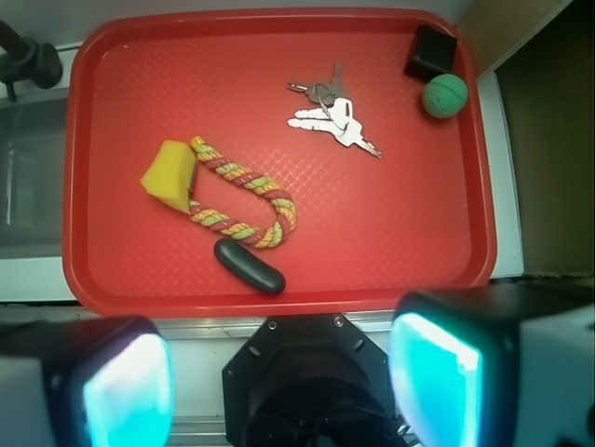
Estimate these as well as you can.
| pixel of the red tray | (x=400, y=233) |
